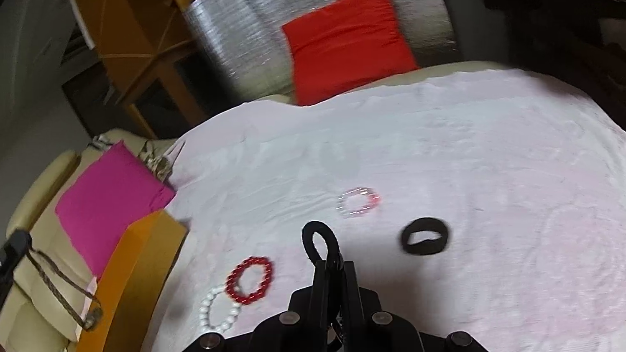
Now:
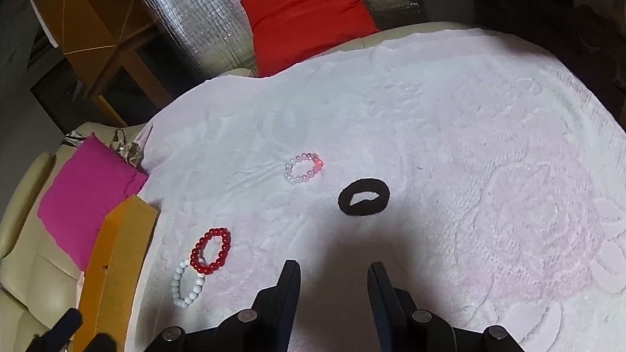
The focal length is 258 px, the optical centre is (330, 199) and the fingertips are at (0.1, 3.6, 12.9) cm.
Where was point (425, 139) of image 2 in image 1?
[481, 180]
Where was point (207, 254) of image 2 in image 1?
[245, 283]
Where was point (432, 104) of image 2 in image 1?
[485, 145]
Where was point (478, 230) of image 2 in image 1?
[537, 271]
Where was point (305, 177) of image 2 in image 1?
[360, 212]
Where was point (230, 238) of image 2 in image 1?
[274, 269]
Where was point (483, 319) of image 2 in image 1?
out of view
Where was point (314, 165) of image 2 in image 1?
[369, 201]
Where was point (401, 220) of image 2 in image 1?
[464, 262]
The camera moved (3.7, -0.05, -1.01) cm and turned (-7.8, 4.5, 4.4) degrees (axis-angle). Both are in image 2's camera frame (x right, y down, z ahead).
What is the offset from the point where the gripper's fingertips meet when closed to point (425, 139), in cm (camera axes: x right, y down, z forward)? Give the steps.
Match in image 1: (481, 180)
Lens distortion: too large to triangulate
Depth: about 24.7 cm
Right of the camera: about 9.8 cm
Down from the camera: about -6.2 cm
From the fingertips = (right, down, depth) - fingertips = (9.8, -6.2, 24.7) - (0.1, 3.6, 12.9) = (9.7, -9.8, 11.8) cm
Between the fingers? no
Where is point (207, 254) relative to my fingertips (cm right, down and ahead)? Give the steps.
Match in image 1: (245, 283)
Lens distortion: too large to triangulate
Depth: about 27.7 cm
Right of the camera: about -14.6 cm
Down from the camera: about 6.5 cm
From the fingertips = (right, down, depth) - fingertips = (-14.6, 6.5, 27.7) - (0.1, 3.6, 12.9) = (-14.7, 2.9, 14.8) cm
Between the fingers? no
